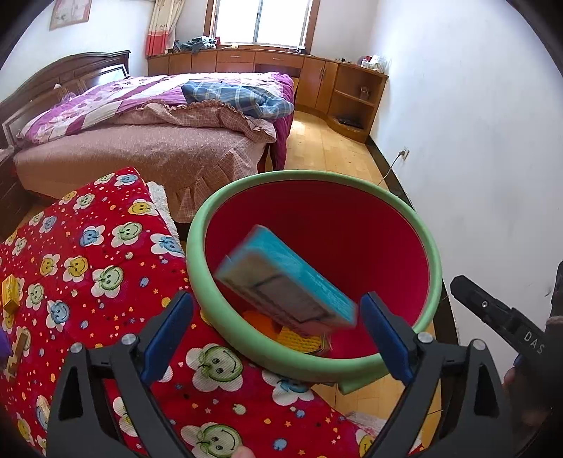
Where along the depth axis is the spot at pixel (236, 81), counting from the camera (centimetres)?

It's roughly 120.1 centimetres from the lens.

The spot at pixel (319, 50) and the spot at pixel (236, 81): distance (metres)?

About 1.990 metres.

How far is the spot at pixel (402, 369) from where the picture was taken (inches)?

Roughly 2.2 inches.

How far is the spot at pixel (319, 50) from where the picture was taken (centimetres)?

About 218.9 centimetres from the camera.

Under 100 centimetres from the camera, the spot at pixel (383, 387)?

Yes.

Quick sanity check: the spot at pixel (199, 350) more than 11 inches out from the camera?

No.

